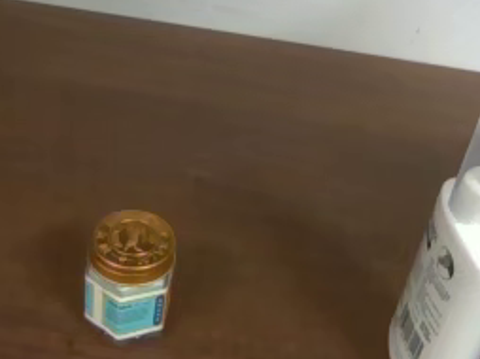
What is the real-world size of the small jar at its longest? Tell me briefly.
The overall length of the small jar works out to 2.4 inches.

From the bottle near (469, 265), how far is the small jar near (129, 269)? Tell me briefly.
From the bottle near (469, 265) to the small jar near (129, 269) it is 5.5 inches.

What would you say the width of the small jar is? Tell me briefly.
The real width of the small jar is roughly 1.5 inches.

